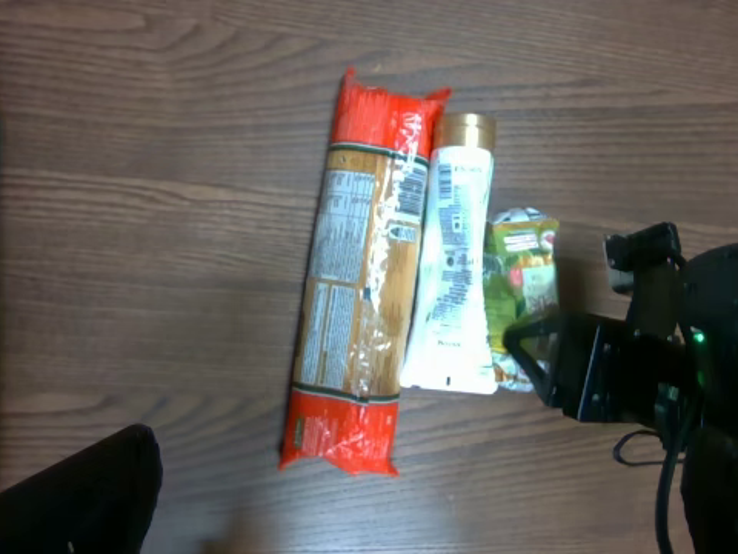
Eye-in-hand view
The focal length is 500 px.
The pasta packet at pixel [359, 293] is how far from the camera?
Estimated at 362 millimeters.
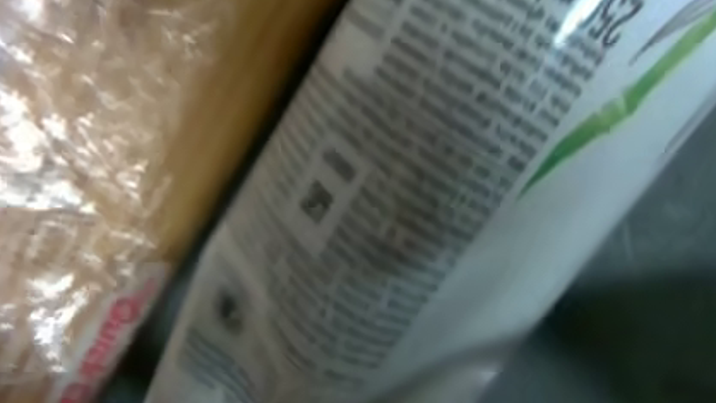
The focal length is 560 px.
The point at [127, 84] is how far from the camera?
Estimated at 96 millimeters.
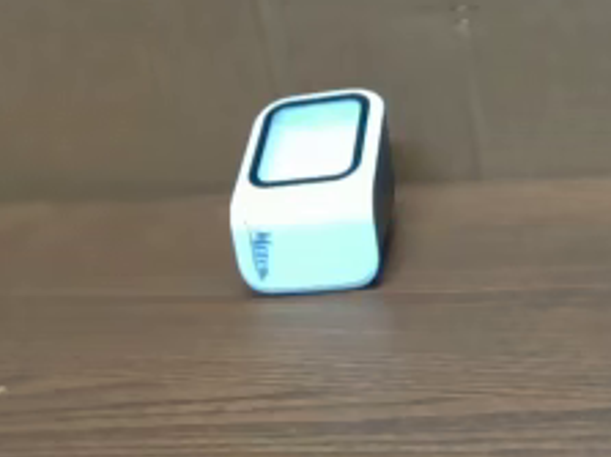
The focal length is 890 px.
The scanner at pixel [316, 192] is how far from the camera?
Estimated at 523 millimeters.
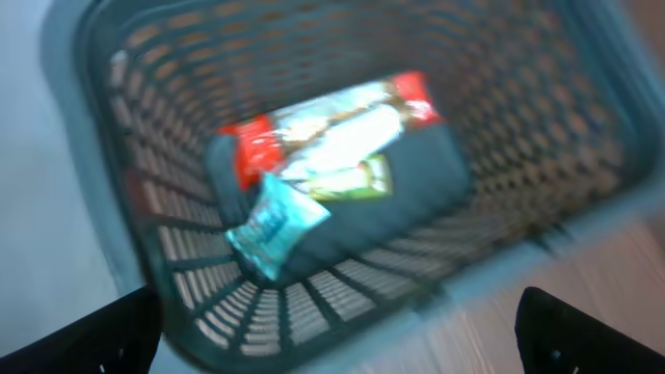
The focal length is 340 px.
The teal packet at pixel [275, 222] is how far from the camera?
Estimated at 385 millimeters.
